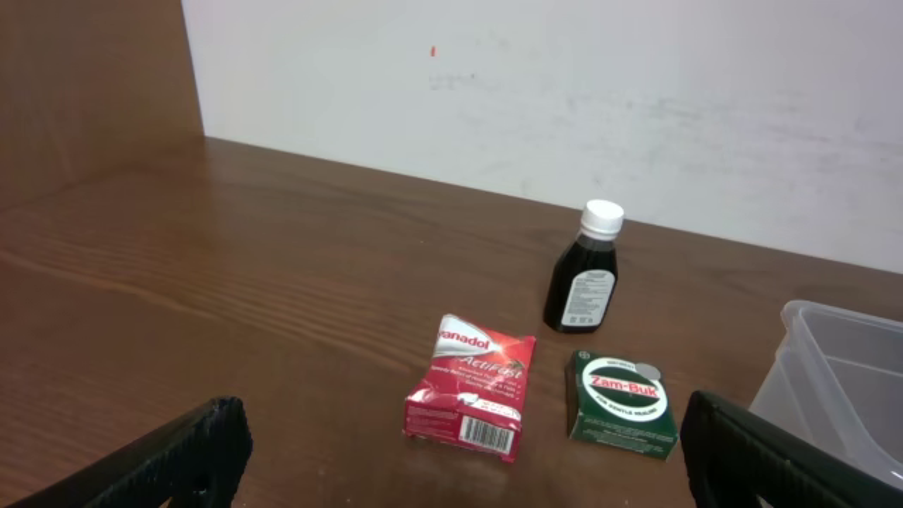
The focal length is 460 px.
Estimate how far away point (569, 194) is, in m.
0.600
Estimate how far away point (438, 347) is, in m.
0.300
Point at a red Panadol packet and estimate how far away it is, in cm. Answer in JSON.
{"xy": [466, 400], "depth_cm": 26.7}
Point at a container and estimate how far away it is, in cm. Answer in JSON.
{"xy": [828, 397], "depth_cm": 21.7}
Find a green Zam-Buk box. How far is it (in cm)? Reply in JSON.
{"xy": [618, 411], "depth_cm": 28.6}
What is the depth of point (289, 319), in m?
0.368
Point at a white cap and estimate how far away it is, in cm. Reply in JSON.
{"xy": [603, 213], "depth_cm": 33.5}
